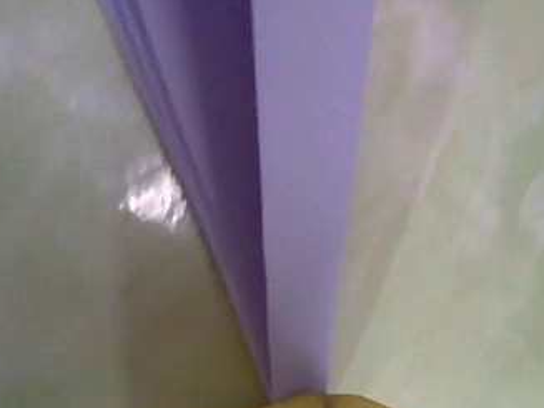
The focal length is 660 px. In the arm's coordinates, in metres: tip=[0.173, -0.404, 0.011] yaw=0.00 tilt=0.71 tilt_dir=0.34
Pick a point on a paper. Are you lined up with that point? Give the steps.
Paper: at (303, 34)
Going straight down, the gripper lands at: (326, 387)
Gap right in the picture ≈ -0.005 m
Gap up in the picture ≈ 0.050 m
Picture right, in the arm's axes = (cos(yaw), sin(yaw)) = (cos(0.00), sin(0.00)) = (1.000, 0.000)
Picture up, in the arm's axes = (-sin(yaw), cos(yaw)) = (0.000, 1.000)
Move = gap right * picture right + gap up * picture up = -0.005 * (1.000, 0.000) + 0.050 * (0.000, 1.000) = (-0.005, 0.050) m
Goal = tip + move = (0.173, -0.404) + (-0.005, 0.050) = (0.168, -0.354) m
Distance to move = sqrt((-0.005)^2 + 0.050^2) = 0.050 m
Lined up (within 0.02 m)? 0.050 >= 0.02, so no
